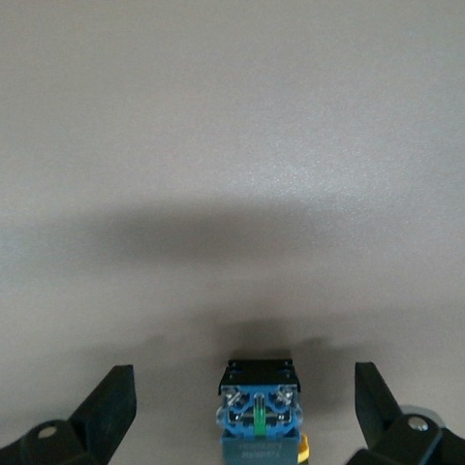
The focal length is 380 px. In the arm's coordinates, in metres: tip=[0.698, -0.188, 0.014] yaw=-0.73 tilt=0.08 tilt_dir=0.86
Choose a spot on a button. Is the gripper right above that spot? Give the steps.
Button: pixel (260, 412)
Going straight down, the gripper lands at: (246, 361)
Error right in the image: about 0.006 m
Error up in the image: about -0.016 m
Image right, in the arm's axes = (cos(yaw), sin(yaw)) = (cos(-0.73), sin(-0.73)) = (0.745, -0.667)
Image up, in the arm's axes = (-sin(yaw), cos(yaw)) = (0.667, 0.745)
Move = error right * image right + error up * image up = 0.006 * (0.745, -0.667) + (-0.016) * (0.667, 0.745) = (-0.006, -0.016) m
Goal = tip + move = (0.698, -0.188) + (-0.006, -0.016) = (0.692, -0.204) m
Length of the move = sqrt((-0.006)^2 + (-0.016)^2) = 0.017 m
Lined up (within 0.02 m)? 0.017 < 0.02, so yes
